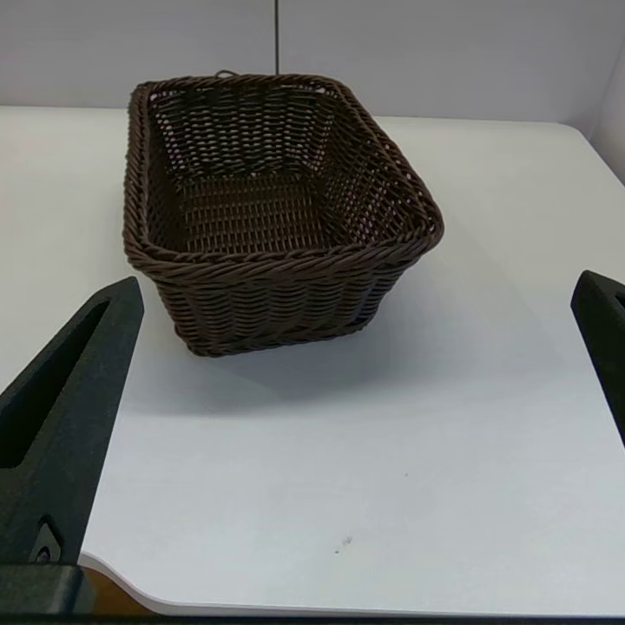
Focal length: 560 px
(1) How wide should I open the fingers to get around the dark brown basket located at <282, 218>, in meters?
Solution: 0.199 m or so.
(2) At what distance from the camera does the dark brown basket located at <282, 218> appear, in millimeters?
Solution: The depth is 520 mm.
